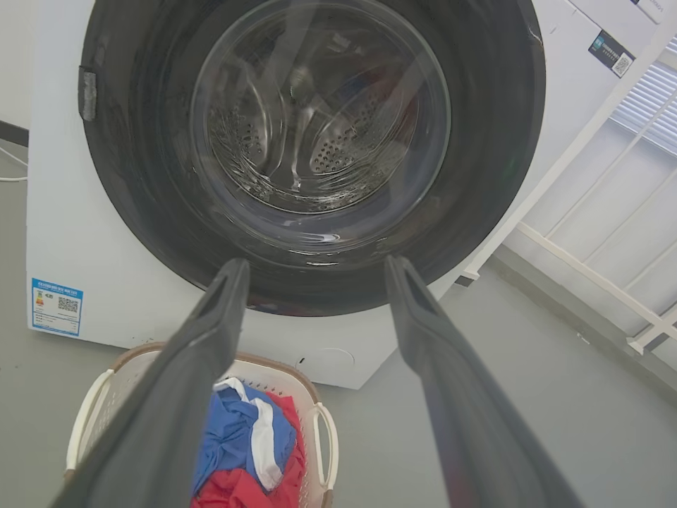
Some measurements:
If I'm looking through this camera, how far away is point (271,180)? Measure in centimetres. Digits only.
47.4
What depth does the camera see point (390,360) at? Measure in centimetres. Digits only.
89.9
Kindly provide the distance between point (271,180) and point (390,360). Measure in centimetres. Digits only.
61.2
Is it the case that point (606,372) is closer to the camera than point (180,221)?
no
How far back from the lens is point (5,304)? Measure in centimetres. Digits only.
56.5
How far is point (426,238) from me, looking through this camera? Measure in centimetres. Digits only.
47.3
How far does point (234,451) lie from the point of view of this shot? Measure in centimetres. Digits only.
44.5
